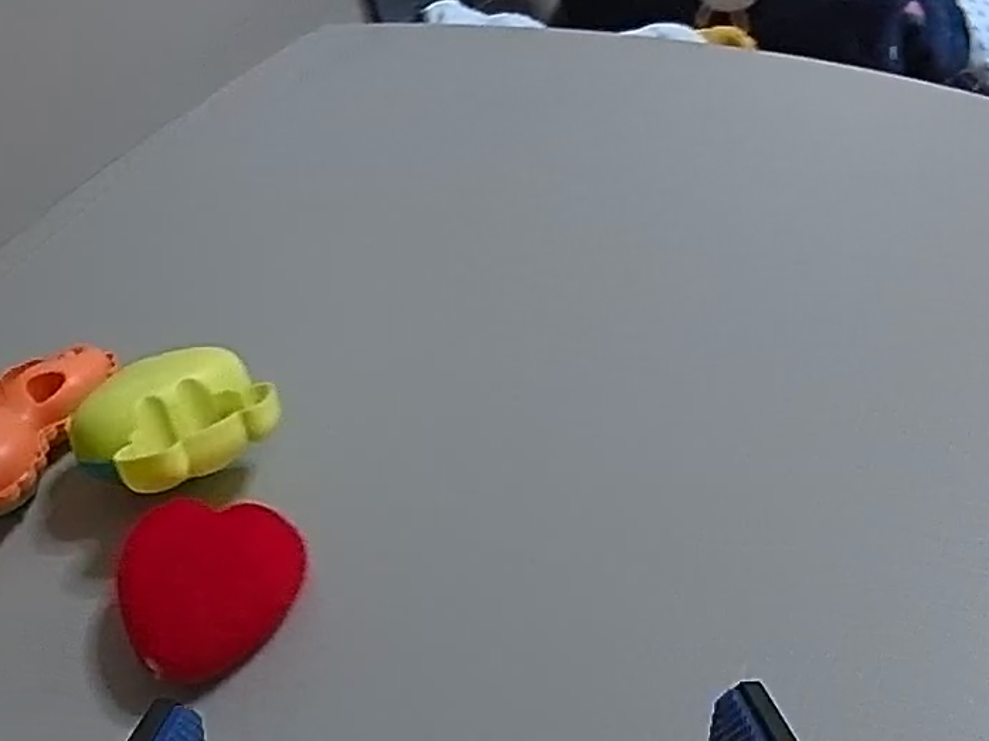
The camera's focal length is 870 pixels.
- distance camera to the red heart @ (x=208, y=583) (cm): 18.5
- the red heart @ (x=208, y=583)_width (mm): 45
